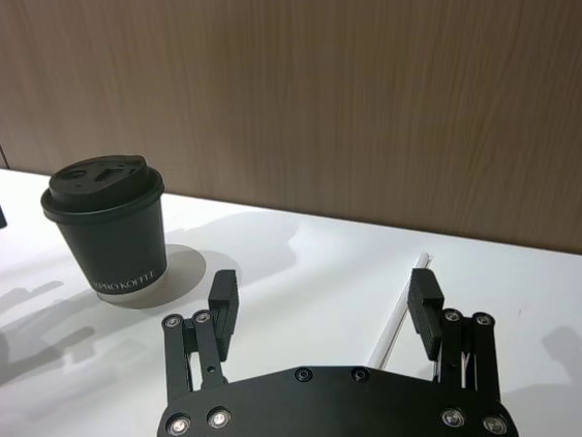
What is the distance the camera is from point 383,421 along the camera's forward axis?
104 millimetres

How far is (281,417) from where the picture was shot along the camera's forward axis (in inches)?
4.20

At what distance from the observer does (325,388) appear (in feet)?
0.374

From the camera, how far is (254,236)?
1.424ft

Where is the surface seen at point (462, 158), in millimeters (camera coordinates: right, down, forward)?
(160, -56, 377)

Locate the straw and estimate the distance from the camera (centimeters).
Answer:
(399, 315), 33.5 centimeters

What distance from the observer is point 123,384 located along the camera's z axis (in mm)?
282

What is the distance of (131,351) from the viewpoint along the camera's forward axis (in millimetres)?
306

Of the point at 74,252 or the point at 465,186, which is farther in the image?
the point at 465,186

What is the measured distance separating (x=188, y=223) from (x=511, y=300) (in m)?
0.332

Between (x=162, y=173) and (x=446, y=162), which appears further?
(x=162, y=173)

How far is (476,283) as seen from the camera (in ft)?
1.175

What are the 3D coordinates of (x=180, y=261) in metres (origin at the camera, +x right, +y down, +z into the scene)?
(-0.108, 0.042, 0.399)

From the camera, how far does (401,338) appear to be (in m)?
0.319

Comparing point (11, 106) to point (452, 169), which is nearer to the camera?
point (452, 169)

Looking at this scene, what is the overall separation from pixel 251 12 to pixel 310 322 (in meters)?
0.287

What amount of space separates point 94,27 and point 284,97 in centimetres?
22.9

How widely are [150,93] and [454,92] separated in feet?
1.056
